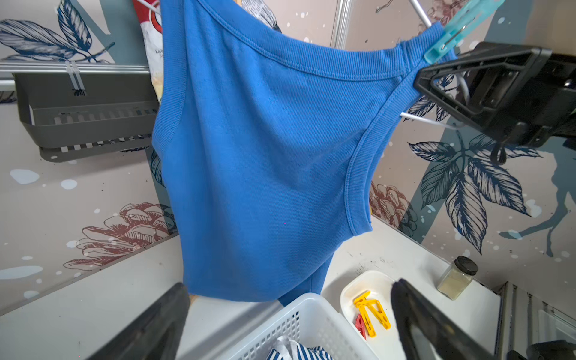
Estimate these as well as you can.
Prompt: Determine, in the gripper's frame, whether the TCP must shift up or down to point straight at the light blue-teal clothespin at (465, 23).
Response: up

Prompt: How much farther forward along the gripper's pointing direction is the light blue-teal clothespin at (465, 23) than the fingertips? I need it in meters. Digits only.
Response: 0.138

